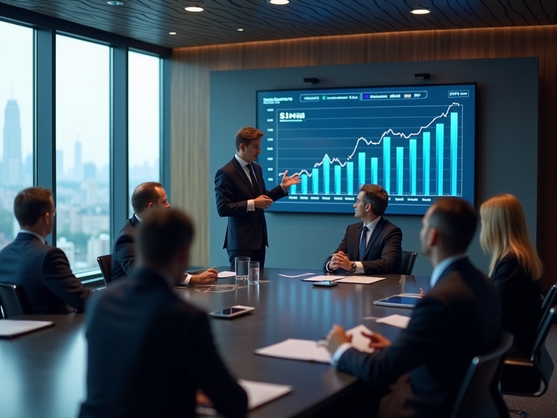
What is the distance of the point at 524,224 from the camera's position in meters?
3.29

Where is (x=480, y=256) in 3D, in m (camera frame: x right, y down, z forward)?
(2.11, 0.49, 6.96)

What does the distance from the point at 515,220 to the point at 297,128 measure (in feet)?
14.6

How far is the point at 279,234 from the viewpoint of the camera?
772 cm

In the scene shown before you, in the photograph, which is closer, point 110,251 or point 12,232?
point 12,232

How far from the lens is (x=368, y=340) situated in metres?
2.55

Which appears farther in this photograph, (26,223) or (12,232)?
(12,232)

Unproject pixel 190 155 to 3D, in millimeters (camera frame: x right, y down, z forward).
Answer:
(-1118, -675, 8445)

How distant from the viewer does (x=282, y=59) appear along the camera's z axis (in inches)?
311

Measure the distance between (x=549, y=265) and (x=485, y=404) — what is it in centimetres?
508

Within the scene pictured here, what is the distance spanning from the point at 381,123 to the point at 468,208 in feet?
16.5

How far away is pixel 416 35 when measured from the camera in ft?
23.8

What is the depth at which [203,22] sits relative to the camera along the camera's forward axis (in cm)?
679

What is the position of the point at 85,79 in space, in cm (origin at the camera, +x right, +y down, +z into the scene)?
(-216, -144, 742)

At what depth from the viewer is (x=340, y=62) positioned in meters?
7.62

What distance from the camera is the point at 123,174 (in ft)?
25.7

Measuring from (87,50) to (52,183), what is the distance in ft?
5.35

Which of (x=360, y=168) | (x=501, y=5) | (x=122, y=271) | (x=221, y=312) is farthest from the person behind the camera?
(x=360, y=168)

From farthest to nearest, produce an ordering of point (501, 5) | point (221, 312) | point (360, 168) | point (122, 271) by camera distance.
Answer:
1. point (360, 168)
2. point (501, 5)
3. point (122, 271)
4. point (221, 312)

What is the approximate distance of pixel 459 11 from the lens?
244 inches

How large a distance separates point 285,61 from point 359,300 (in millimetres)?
4941

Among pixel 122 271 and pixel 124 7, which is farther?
pixel 124 7

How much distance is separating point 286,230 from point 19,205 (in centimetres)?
472
